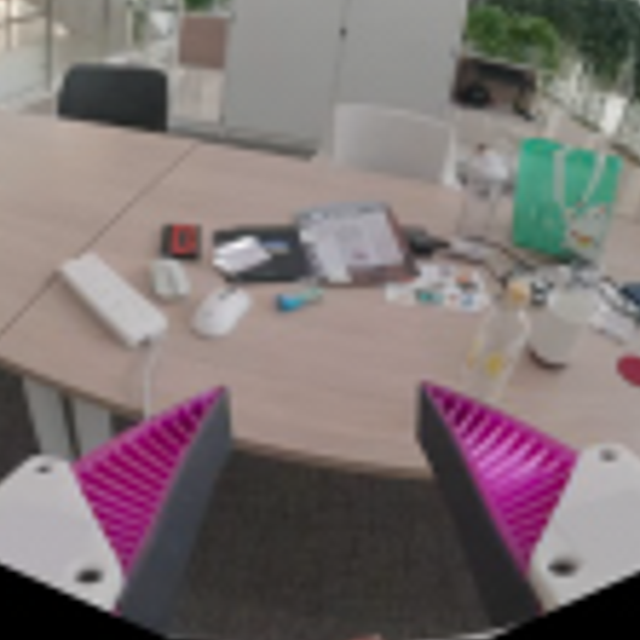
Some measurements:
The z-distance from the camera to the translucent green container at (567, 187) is 102.5 centimeters.
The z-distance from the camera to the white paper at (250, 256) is 93.5 centimeters.
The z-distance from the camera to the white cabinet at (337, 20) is 291.0 centimeters.
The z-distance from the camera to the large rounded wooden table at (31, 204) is 98.8 centimeters.
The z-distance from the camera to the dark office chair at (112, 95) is 170.4 centimeters.
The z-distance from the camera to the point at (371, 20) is 289.2 centimeters.
